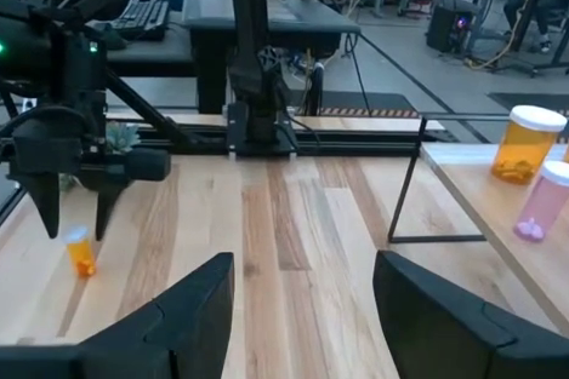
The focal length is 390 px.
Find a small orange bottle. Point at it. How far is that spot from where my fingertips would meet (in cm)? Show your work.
Where the fingertips would meet: at (307, 269), depth: about 10.9 cm
Small orange bottle: at (536, 125), depth: about 35.4 cm
Forward = object depth - fingertip depth = 35.4 - 10.9 = 24.5 cm
Right of the fingertips: about 23.2 cm
Down from the fingertips: about -8.8 cm
Straight-line distance = sqrt(forward^2 + right^2 + down^2) = sqrt(24.5^2 + 23.2^2 + (-8.8)^2) = 34.9 cm
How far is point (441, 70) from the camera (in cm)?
404.6
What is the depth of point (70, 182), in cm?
60.7
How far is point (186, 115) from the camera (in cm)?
83.3
